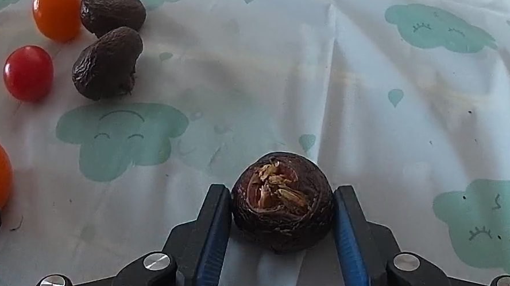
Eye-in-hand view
* **object width the dark wrinkled fruit at x=282, y=197:** 3.3 centimetres.
* **sensor-to-dark wrinkled fruit at x=282, y=197 distance:** 10.8 centimetres.
* **closest to lens, the red tomato at x=27, y=68 or the tangerine at x=55, y=3:** The red tomato.
